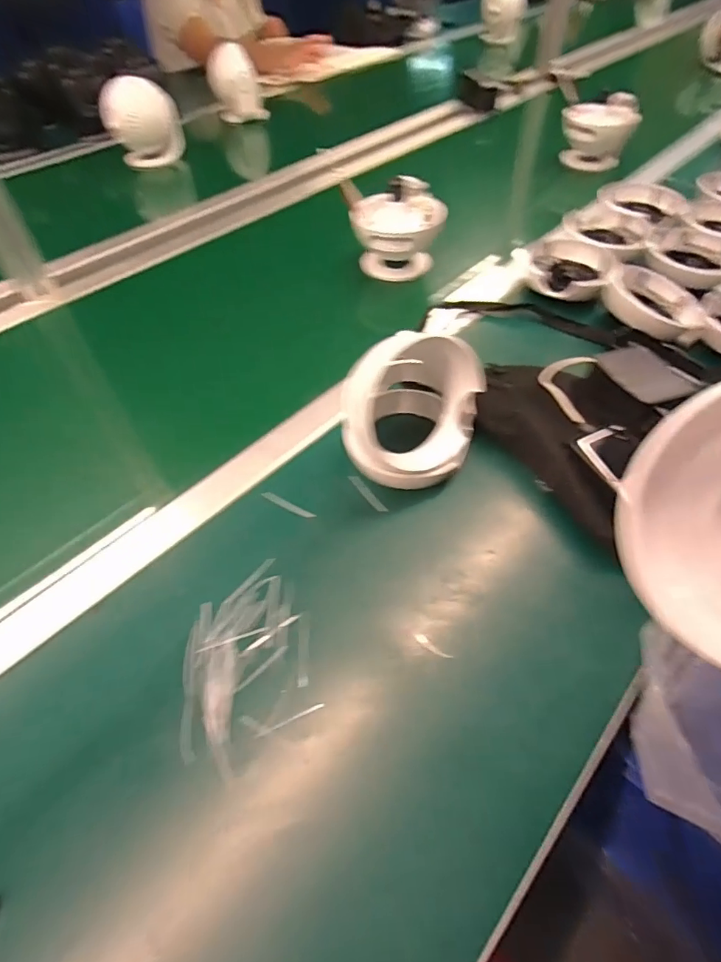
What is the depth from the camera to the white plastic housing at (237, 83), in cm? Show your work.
Opposite edges: (220, 43), (251, 122)
Physical size parallel to the image plane ≈ 19.1 cm
Apparent size = √((251 − 220)² + (122 − 43)²) = 85 px
Focal length ≈ 490 px
Distance from the camera = focal length × physical size ÷ apparent size = 490 × 19.1 ÷ 85 = 110.1 cm
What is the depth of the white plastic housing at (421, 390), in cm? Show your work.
Opposite edges: (412, 330), (412, 490)
Physical size parallel to the image plane ≈ 14.7 cm
Apparent size = 490 − 330 = 160 px
Distance from the camera = focal length × physical size ÷ apparent size = 490 × 14.7 ÷ 160 = 45.0 cm
